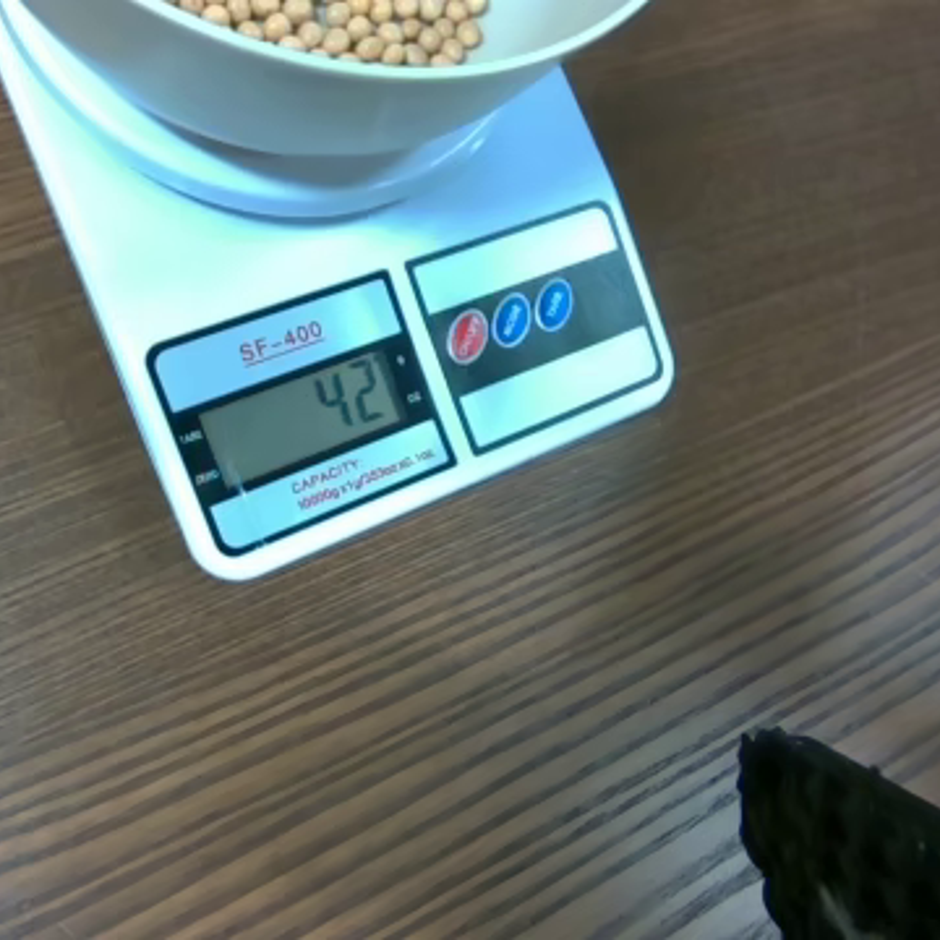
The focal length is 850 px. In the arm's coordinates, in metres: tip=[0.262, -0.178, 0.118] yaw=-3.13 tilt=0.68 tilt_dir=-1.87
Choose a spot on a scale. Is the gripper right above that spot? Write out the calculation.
Scale: pixel (377, 314)
Spot straight below the gripper: (247, 690)
Gap right in the image: about 0.028 m
Gap up in the image: about 0.097 m
Image right, in the arm's axes = (cos(yaw), sin(yaw)) = (cos(-3.13), sin(-3.13)) = (-1.000, -0.012)
Image up, in the arm's axes = (-sin(yaw), cos(yaw)) = (0.012, -1.000)
Move = gap right * image right + gap up * image up = 0.028 * (-1.000, -0.012) + 0.097 * (0.012, -1.000) = (-0.027, -0.097) m
Goal = tip + move = (0.262, -0.178) + (-0.027, -0.097) = (0.235, -0.275) m
Length of the move = sqrt((-0.027)^2 + (-0.097)^2) = 0.101 m
Lined up (within 0.02 m)? 0.101 >= 0.02, so no
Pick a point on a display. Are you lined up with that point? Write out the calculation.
Display: pixel (325, 408)
Spot straight below the gripper: (247, 690)
Gap right in the image: about 0.016 m
Gap up in the image: about 0.072 m
Image right, in the arm's axes = (cos(yaw), sin(yaw)) = (cos(-3.13), sin(-3.13)) = (-1.000, -0.012)
Image up, in the arm's axes = (-sin(yaw), cos(yaw)) = (0.012, -1.000)
Move = gap right * image right + gap up * image up = 0.016 * (-1.000, -0.012) + 0.072 * (0.012, -1.000) = (-0.015, -0.072) m
Goal = tip + move = (0.262, -0.178) + (-0.015, -0.072) = (0.247, -0.250) m
Length of the move = sqrt((-0.015)^2 + (-0.072)^2) = 0.074 m
Lined up (within 0.02 m)? 0.074 >= 0.02, so no
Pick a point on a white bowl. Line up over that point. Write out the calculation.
White bowl: pixel (259, 95)
Spot straight below the gripper: (247, 690)
Gap right in the image: about -0.011 m
Gap up in the image: about 0.109 m
Image right, in the arm's axes = (cos(yaw), sin(yaw)) = (cos(-3.13), sin(-3.13)) = (-1.000, -0.012)
Image up, in the arm's axes = (-sin(yaw), cos(yaw)) = (0.012, -1.000)
Move = gap right * image right + gap up * image up = -0.011 * (-1.000, -0.012) + 0.109 * (0.012, -1.000) = (0.012, -0.109) m
Goal = tip + move = (0.262, -0.178) + (0.012, -0.109) = (0.274, -0.287) m
Length of the move = sqrt(0.012^2 + (-0.109)^2) = 0.110 m
Lined up before moving (within 0.02 m)? 0.110 >= 0.02, so no
